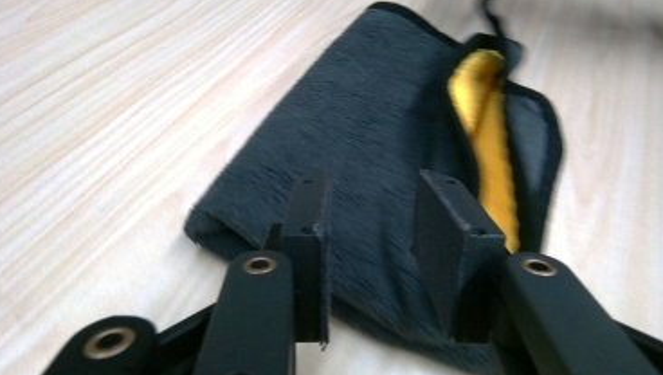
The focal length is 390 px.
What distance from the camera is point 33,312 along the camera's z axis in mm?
155

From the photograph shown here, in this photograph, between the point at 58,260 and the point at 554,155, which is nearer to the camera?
the point at 58,260

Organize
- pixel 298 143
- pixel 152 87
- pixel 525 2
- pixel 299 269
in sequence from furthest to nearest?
1. pixel 525 2
2. pixel 152 87
3. pixel 298 143
4. pixel 299 269

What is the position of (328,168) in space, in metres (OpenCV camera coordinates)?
(-0.001, -0.010, 0.203)

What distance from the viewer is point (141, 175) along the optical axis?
194mm

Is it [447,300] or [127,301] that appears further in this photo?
[127,301]

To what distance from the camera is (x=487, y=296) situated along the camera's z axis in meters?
0.076

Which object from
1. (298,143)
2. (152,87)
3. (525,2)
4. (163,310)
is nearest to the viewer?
(163,310)

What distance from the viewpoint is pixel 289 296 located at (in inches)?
2.58

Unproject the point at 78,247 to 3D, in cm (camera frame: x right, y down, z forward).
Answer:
(-10.9, 2.6, 17.1)

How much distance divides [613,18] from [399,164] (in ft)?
0.938

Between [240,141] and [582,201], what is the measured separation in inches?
7.59

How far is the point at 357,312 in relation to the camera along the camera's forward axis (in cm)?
16.4

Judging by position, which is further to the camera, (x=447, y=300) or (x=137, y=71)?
(x=137, y=71)

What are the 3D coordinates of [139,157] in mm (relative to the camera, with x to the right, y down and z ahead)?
(-98, -15, 201)

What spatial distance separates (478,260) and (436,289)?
1.6cm

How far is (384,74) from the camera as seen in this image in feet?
0.807

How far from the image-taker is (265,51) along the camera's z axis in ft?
0.849

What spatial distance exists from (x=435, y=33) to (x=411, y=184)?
0.417 feet

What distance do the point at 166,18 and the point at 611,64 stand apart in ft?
1.100

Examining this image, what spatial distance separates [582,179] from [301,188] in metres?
0.197

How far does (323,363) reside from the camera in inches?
6.11

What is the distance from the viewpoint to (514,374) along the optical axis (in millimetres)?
65
